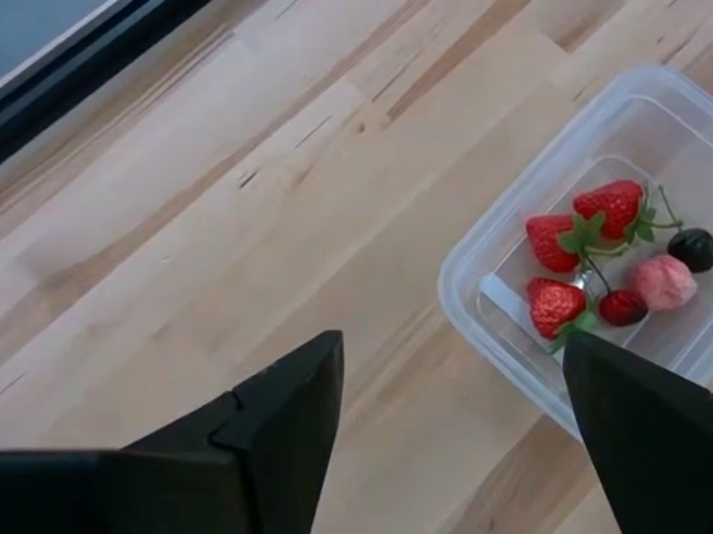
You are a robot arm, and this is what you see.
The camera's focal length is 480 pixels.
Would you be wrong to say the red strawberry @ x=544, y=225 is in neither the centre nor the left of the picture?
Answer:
No.
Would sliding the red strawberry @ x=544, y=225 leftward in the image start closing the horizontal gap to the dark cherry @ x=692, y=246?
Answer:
No.
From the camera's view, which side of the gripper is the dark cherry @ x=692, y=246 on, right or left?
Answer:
Right.
